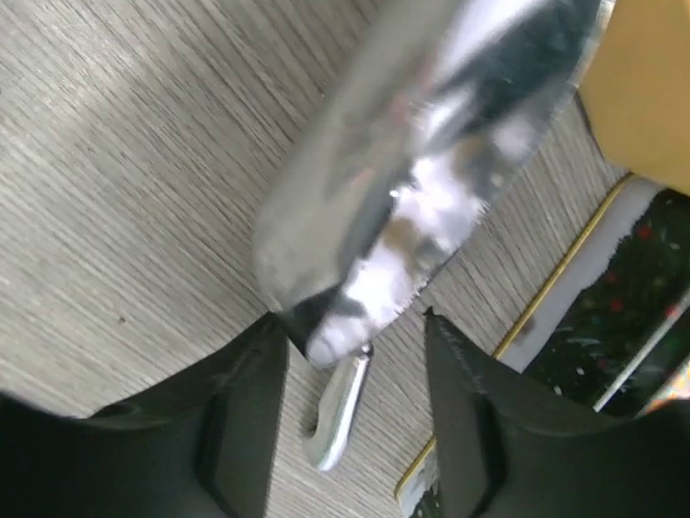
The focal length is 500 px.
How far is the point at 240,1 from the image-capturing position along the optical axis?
11.3cm

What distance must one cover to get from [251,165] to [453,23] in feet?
0.221

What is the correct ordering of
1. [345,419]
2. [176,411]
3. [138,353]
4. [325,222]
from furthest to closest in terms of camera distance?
1. [345,419]
2. [138,353]
3. [325,222]
4. [176,411]

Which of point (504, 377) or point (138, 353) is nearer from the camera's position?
point (504, 377)

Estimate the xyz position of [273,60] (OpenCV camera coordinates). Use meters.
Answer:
(-0.017, -0.047, 0.120)

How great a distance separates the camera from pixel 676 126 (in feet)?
0.367

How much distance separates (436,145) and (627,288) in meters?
0.096

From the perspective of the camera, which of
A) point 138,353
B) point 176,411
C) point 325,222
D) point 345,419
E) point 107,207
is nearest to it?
point 176,411

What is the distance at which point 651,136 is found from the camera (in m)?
0.124

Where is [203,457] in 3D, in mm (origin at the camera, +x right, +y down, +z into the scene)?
(-20, 29, 71)

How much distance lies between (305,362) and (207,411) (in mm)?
89

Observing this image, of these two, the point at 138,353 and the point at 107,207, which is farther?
the point at 138,353

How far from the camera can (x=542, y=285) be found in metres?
0.175

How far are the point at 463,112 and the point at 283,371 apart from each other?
8.8 cm

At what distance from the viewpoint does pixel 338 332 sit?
4.36 inches

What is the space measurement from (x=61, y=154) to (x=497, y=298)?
138 millimetres

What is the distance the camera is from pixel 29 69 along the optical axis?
109 millimetres

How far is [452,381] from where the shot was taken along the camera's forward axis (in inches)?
4.04

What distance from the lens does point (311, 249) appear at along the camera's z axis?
0.105 metres

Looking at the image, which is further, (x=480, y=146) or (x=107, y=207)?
(x=107, y=207)

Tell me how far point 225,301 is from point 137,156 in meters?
0.047

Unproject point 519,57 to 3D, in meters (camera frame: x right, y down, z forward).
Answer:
(0.030, -0.034, 0.083)

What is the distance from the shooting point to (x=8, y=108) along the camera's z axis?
0.111 meters
